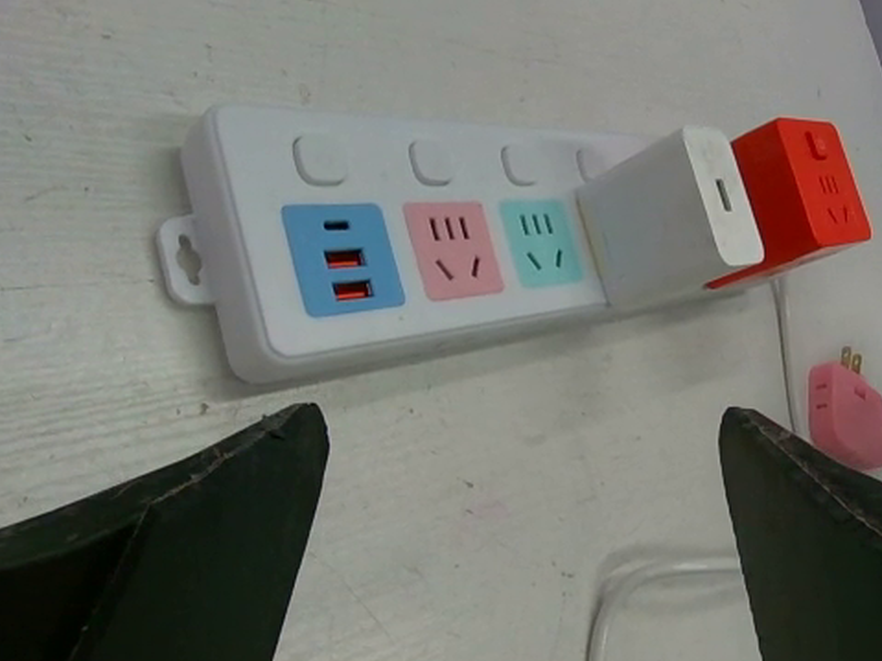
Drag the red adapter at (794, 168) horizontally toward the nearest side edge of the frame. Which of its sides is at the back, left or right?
left
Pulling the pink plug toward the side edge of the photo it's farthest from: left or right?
left
